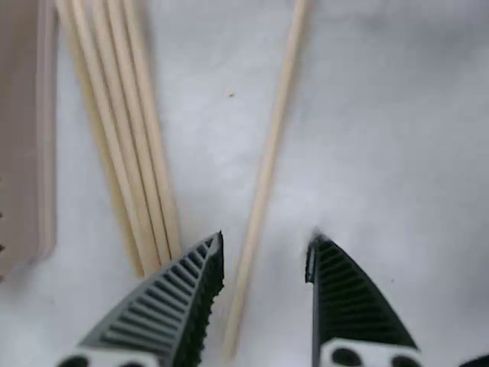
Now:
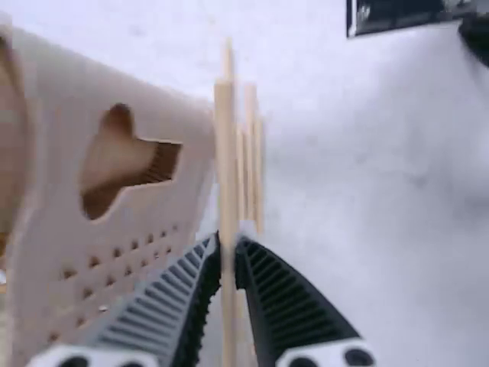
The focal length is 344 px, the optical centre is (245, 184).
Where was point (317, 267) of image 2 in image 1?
[237, 184]
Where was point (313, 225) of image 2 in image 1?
[220, 126]
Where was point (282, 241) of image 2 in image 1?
[181, 158]
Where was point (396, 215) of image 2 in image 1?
[333, 85]
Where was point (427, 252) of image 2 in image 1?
[382, 130]
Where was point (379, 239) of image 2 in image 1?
[314, 126]
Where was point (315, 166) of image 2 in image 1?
[203, 29]
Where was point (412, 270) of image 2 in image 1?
[364, 159]
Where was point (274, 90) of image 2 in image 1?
out of view
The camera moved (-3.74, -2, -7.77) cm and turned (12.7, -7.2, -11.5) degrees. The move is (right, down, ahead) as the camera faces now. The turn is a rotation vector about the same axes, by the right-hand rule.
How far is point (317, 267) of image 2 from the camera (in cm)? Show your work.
In image 1: (237, 184)
Lens distortion: small
Without the rotation = (237, 184) rotated by (-12.7, 7.2, 11.5) degrees = (273, 264)
Parallax in x = 273 − 317 = -44 px
Pixels from centre = 273 − 245 = 28 px
Depth = (focal length × move right − pixels from centre × move ahead) / parallax = (344 × (-3.74) − 28 × (-7.77)) / (-44) = (-1286.56 − (-217.56)) / (-44) = -1069 / (-44) = 24.3 cm
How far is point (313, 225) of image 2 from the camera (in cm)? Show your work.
In image 1: (220, 126)
Lens distortion: small
Without the rotation = (220, 126) rotated by (-12.7, 7.2, 11.5) degrees = (268, 203)
Parallax in x = 268 − 313 = -45 px
Pixels from centre = 268 − 245 = 23 px
Depth = (focal length × move right − pixels from centre × move ahead) / parallax = (344 × (-3.74) − 23 × (-7.77)) / (-45) = (-1286.56 − (-178.71)) / (-45) = -1107.85 / (-45) = 24.6 cm
